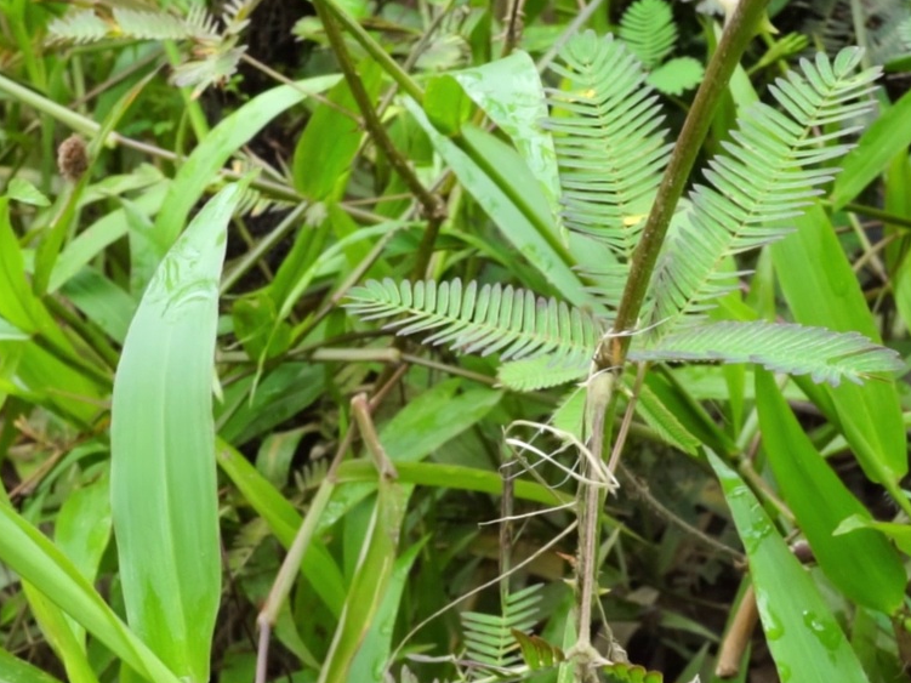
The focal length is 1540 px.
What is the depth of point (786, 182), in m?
0.280
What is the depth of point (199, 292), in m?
0.339
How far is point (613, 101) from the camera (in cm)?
29.5
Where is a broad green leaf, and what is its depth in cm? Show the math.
Position in the image: (172, 454)
Endpoints: (169, 664), (220, 193)
Apparent size = sqrt((220 - 169)^2 + (664 - 193)^2) = 474 px
Physical size ≈ 10.0 cm
Depth = focal length * physical size / apparent size = 1540 * 10.0 / 474 = 32.5 cm
